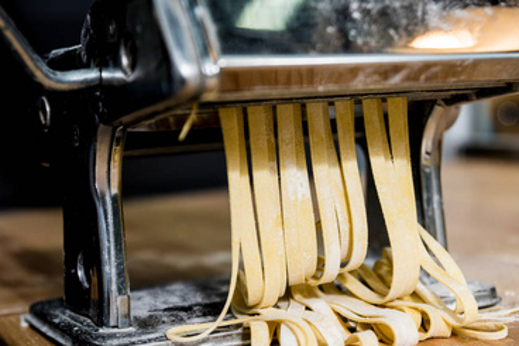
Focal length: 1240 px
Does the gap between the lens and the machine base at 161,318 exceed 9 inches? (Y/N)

Y

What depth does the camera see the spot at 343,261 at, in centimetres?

50.7

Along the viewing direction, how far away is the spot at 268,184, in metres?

0.484

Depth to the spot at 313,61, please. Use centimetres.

44.0

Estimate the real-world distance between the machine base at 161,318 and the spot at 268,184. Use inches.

2.8

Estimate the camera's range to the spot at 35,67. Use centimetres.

45.3

